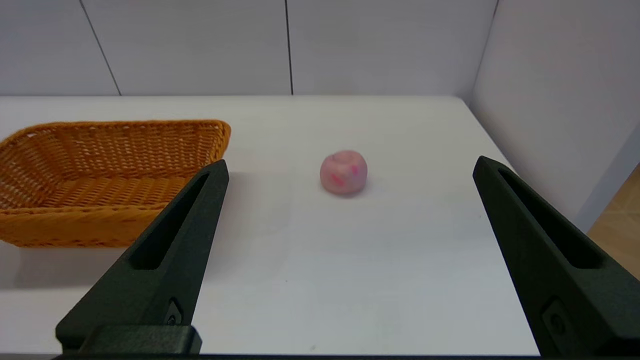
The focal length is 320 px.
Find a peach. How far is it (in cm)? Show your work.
Position in the image: (343, 171)
Edge pixels: (319, 173), (367, 173)
Size in pixels = 367 - 319 = 48 px
Actual size: about 6.2 cm
Depth = focal length * actual size / size in pixels = 320 * 6.2 / 48 = 41.3 cm
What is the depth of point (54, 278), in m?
0.34
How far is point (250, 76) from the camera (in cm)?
67.2
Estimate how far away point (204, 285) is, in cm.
32.7
